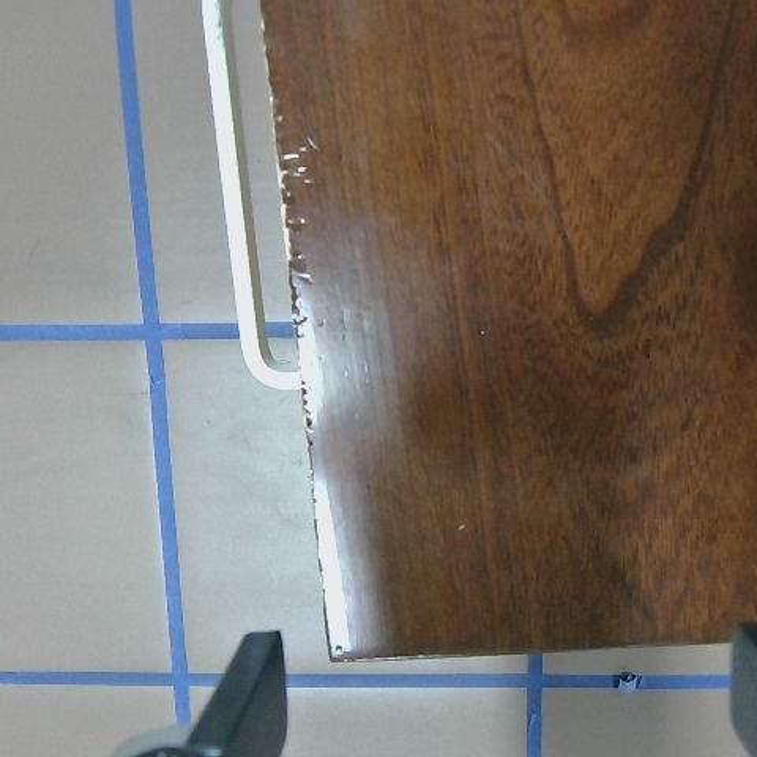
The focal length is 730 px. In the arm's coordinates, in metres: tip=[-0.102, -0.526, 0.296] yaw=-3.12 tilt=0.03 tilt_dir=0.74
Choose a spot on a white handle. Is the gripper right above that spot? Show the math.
White handle: at (223, 74)
Where the gripper would land: (489, 512)
Offset right in the picture ≈ -0.107 m
Offset up in the picture ≈ 0.167 m
Picture right, in the arm's axes = (cos(yaw), sin(yaw)) = (cos(-3.12), sin(-3.12)) = (-1.000, -0.022)
Picture up, in the arm's axes = (-sin(yaw), cos(yaw)) = (0.022, -1.000)
Move = offset right · picture right + offset up · picture up = -0.107 · (-1.000, -0.022) + 0.167 · (0.022, -1.000) = (0.111, -0.165) m
New position = tip + move = (-0.102, -0.526) + (0.111, -0.165) = (0.009, -0.691) m
Distance to move = √(0.111² + (-0.165)²) = 0.199 m
Lined up (within 0.02 m)? 0.199 ≥ 0.02, so no
